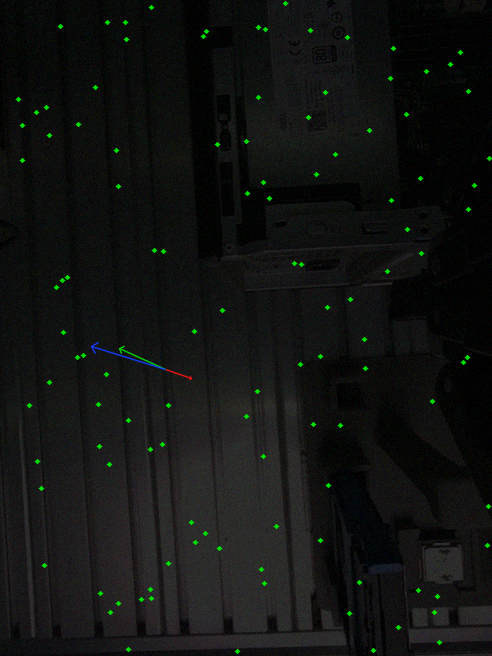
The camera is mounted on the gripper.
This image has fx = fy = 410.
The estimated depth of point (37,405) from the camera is 0.381 meters.
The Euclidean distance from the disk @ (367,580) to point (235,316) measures 0.225 meters.
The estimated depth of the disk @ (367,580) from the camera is 0.207 meters.
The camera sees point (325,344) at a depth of 0.362 meters.
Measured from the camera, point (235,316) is 0.368 meters away.
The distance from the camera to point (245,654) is 0.366 meters.
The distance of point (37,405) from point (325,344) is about 0.270 meters.
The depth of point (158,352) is 0.373 meters.
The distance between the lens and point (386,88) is 0.204 meters.
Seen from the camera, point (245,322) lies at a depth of 0.367 meters.
